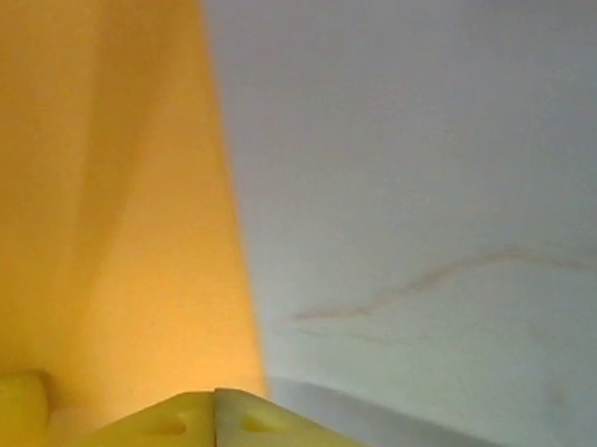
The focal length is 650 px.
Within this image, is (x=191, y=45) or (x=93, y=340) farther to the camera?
(x=93, y=340)

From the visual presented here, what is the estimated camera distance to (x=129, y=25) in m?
0.094

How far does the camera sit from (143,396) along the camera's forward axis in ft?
0.415

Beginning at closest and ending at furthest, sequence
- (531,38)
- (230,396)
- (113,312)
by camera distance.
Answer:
(531,38) < (230,396) < (113,312)

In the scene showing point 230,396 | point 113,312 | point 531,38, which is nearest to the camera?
point 531,38

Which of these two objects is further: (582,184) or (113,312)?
(113,312)

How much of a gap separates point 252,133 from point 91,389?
73 millimetres

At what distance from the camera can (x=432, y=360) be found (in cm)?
8.9

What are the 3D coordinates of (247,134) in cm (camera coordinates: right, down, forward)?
(-0.7, -1.2, 9.1)

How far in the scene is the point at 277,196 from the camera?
0.093 metres

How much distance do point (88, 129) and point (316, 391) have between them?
0.056m

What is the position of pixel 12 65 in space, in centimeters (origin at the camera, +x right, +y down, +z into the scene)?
(-5.0, -2.8, 10.7)

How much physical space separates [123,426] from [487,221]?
0.162 ft

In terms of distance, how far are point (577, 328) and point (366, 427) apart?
0.120 ft

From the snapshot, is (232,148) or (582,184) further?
(232,148)

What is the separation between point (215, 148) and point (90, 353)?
58 mm

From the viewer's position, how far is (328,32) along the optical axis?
0.257 feet

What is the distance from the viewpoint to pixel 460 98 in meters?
0.073

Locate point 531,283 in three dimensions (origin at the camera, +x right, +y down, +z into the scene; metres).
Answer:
(0.026, 0.007, 0.078)

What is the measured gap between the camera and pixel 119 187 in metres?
0.108

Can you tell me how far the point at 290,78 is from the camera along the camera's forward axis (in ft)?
0.275

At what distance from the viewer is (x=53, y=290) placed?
12.6 cm

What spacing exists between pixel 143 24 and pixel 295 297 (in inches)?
1.82
